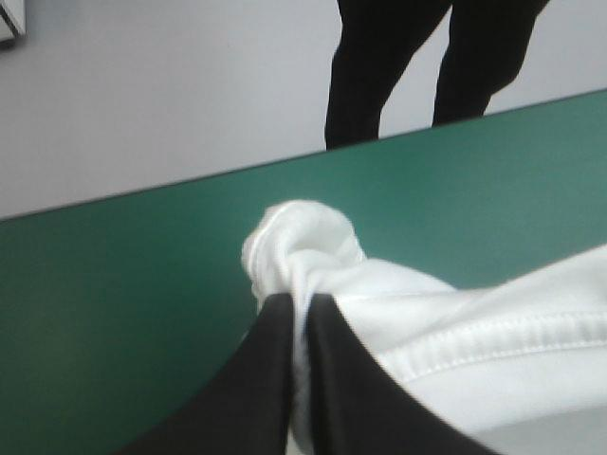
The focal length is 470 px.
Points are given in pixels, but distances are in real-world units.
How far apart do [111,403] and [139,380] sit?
1.7 centimetres

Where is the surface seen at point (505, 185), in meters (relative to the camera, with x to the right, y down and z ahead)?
(0.136, -0.012, 0.311)

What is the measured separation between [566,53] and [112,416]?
5.634 ft

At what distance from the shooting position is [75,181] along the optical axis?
1414 millimetres

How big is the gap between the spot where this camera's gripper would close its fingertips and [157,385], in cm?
16.2

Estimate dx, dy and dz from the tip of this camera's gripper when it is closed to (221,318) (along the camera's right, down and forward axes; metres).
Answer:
(-0.046, 0.033, 0.147)

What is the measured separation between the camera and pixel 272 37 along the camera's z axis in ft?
5.599

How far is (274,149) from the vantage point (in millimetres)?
1433

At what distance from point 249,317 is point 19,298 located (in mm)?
138

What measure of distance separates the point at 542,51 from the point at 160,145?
1265 millimetres

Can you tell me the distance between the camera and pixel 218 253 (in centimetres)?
29.1

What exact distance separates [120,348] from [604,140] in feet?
1.117

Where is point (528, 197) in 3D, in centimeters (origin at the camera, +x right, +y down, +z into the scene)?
(14.7, -0.4, 30.4)

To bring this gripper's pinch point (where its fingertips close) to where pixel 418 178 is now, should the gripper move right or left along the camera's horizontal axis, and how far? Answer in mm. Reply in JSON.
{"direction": "right", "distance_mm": 79}

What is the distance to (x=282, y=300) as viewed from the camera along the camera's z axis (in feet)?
0.361

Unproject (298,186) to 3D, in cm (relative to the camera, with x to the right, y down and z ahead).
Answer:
(-0.1, -1.2, 31.8)

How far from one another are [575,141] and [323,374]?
32.0 cm

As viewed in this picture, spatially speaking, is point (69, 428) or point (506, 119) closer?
point (69, 428)

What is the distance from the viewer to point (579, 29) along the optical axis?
159.2 cm

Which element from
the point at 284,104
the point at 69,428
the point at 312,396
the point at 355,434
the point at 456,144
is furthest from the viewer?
the point at 284,104

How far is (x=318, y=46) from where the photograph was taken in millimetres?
1664

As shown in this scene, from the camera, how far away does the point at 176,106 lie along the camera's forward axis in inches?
61.10

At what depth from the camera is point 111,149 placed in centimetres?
146.9

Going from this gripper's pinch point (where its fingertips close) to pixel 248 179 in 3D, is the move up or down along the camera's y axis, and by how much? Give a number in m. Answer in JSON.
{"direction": "up", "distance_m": 0.049}

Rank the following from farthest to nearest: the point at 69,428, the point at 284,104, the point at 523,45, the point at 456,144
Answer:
1. the point at 284,104
2. the point at 523,45
3. the point at 456,144
4. the point at 69,428

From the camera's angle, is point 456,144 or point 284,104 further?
point 284,104
